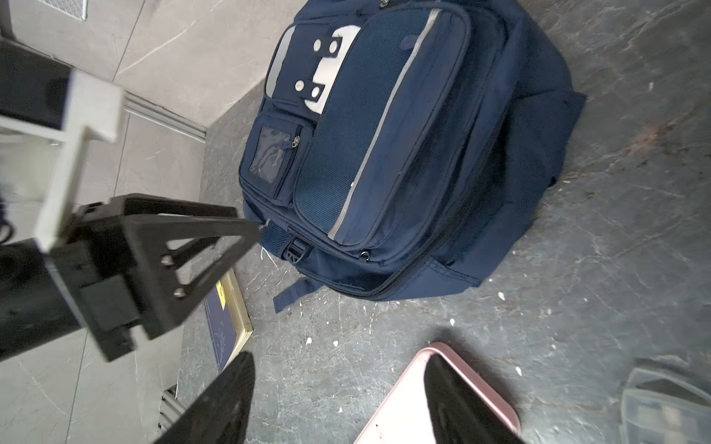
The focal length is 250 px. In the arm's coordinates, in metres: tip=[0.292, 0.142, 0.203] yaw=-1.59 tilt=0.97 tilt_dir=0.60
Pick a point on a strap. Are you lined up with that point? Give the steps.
Strap: at (293, 294)
Where the gripper would land if it went straight down: (467, 321)
Gap right in the picture ≈ -0.251 m
Gap up in the picture ≈ 0.024 m
Picture right, in the arm's axes = (cos(yaw), sin(yaw)) = (cos(-1.59), sin(-1.59)) = (-0.019, -1.000)
Picture up, in the arm's axes = (-sin(yaw), cos(yaw)) = (1.000, -0.019)
Move = gap right × picture right + gap up × picture up = -0.251 × (-0.019, -1.000) + 0.024 × (1.000, -0.019) = (0.029, 0.251) m
Goal = tip + move = (0.292, 0.142) + (0.029, 0.251) = (0.321, 0.393) m
Distance to move = √(0.029² + 0.251²) = 0.253 m
Lined up (within 0.02 m)? 0.253 ≥ 0.02, so no
